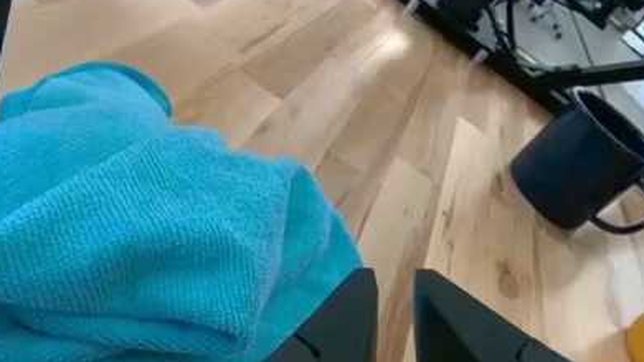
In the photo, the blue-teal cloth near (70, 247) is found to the left of the gripper.
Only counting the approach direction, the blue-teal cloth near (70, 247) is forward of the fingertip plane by 0.048m.
